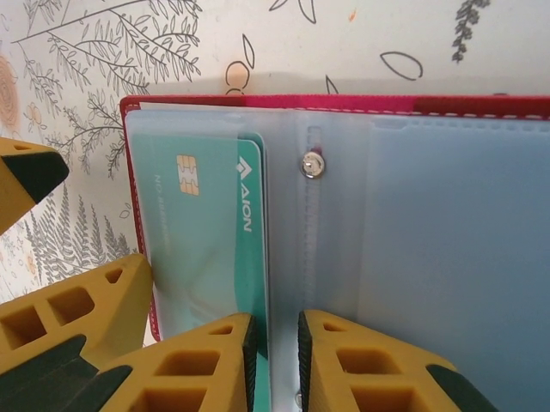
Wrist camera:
> The card holder at (x=344, y=105) sits on which side of the fingers, left or right? Tell me briefly.
That's right.
> What's the camera's distance to the card holder at (x=344, y=105)? Round it. Tell me briefly.
It's roughly 3 in from the lens.
> How far are the tips of the gripper jaws from the teal credit card at (x=215, y=249)? Round it. Tell me briefly.
I estimate 1 in.
> In the wrist-mounted camera's picture, how far above or below the tool's aim does the card holder at (x=344, y=105) appear? Round it. Tell me briefly.
Looks like 2 in up.
